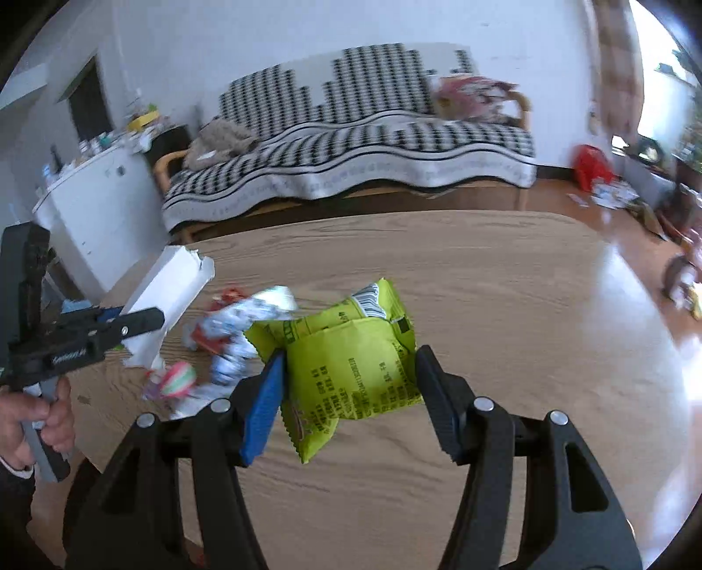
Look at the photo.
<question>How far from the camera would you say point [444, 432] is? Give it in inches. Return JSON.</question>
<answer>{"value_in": 2.8}</answer>
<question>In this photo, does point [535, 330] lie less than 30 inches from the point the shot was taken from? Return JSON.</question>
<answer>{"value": true}</answer>
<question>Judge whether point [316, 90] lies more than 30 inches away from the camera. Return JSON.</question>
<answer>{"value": true}</answer>
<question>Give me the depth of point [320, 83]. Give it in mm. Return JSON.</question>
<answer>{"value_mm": 1115}</answer>
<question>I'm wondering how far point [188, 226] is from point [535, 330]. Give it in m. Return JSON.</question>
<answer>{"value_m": 1.317}</answer>
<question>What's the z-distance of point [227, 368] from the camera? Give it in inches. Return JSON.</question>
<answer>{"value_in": 10.0}</answer>
